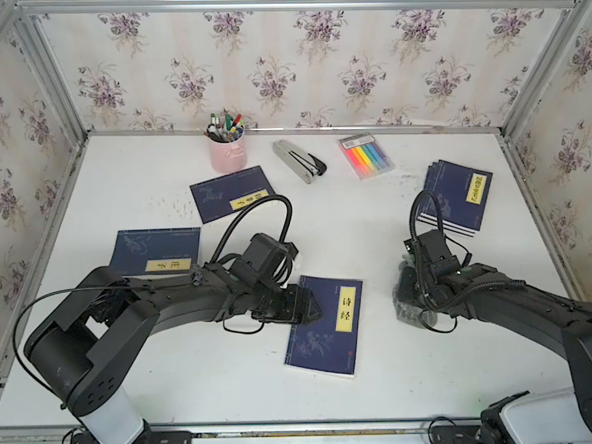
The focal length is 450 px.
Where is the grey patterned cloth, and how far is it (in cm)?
(407, 313), 90.1 cm
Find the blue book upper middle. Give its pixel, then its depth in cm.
(462, 190), 108.2 cm
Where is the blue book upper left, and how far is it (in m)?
(218, 197), 1.086 m
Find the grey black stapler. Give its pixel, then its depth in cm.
(306, 170), 112.0 cm
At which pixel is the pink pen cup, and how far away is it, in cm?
(228, 159), 108.1 cm
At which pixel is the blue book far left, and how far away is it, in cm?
(142, 252), 98.4 cm
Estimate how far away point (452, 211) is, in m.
1.040
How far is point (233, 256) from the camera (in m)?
0.748
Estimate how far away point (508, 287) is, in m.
0.603
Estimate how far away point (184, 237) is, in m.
1.014
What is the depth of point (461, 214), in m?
1.030
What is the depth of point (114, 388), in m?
0.486
